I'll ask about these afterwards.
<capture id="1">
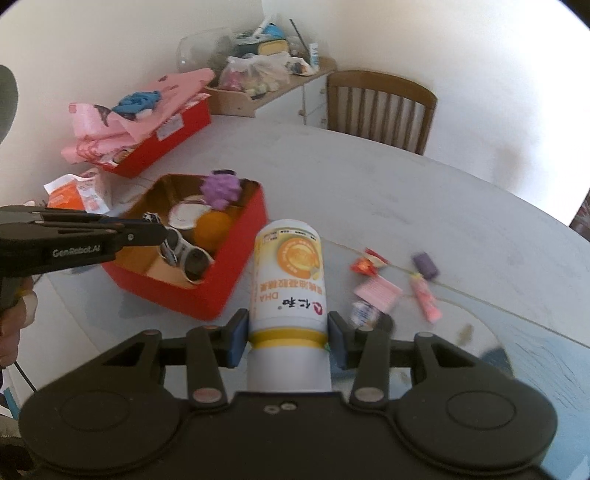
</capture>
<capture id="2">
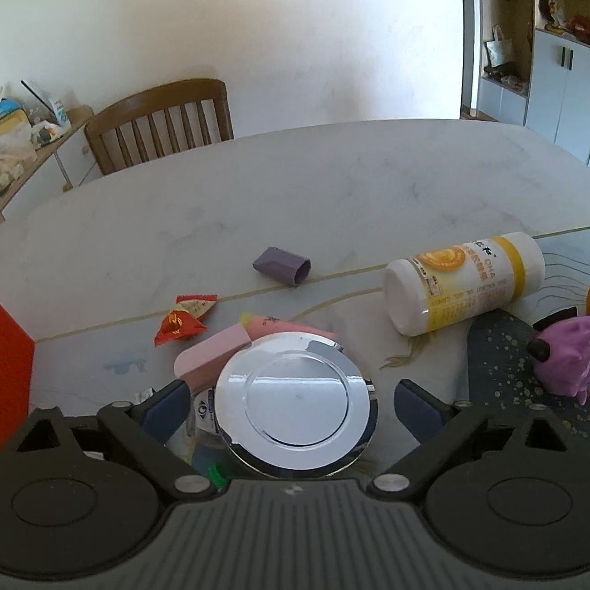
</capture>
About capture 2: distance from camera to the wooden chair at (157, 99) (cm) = 81.4
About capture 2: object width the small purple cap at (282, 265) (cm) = 2.3
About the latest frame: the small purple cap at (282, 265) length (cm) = 3.9
